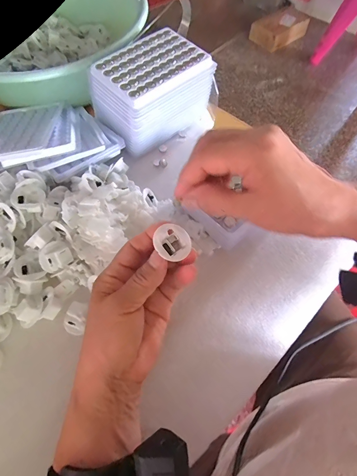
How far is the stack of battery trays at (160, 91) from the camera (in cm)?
39.1
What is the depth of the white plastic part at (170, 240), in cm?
25.6
